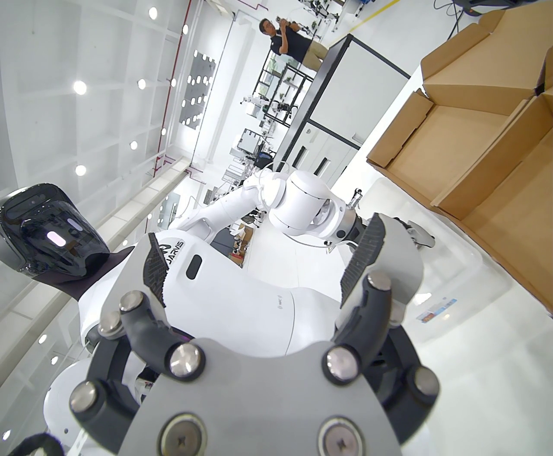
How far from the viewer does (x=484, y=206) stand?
322mm

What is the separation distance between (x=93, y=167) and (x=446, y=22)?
258.74 inches

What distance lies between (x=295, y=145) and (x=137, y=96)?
19.837 feet

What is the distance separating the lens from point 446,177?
41.1cm

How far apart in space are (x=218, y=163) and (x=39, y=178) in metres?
4.347

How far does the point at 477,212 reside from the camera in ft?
1.082

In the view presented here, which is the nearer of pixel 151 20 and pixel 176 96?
pixel 151 20

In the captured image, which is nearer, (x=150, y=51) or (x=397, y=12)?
(x=397, y=12)

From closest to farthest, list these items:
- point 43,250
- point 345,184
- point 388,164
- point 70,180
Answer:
1. point 43,250
2. point 388,164
3. point 345,184
4. point 70,180

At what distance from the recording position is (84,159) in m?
4.556

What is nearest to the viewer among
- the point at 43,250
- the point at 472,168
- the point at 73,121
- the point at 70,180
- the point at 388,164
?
the point at 472,168

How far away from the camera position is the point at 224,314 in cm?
43.5

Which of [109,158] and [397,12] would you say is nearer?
[397,12]

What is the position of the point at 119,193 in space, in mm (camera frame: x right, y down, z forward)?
(-4132, -773, 5909)

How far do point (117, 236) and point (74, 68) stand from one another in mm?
3752

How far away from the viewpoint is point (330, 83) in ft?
2.947

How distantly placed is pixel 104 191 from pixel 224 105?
4103 mm

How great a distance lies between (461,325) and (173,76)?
25.450ft

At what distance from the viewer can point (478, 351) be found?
0.845ft

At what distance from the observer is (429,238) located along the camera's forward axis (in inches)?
13.33

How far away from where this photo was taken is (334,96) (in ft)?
3.024

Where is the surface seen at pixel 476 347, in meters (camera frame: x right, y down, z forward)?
(0.303, 0.180, 0.263)

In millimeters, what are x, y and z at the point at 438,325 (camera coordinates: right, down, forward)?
(292, 176, 324)
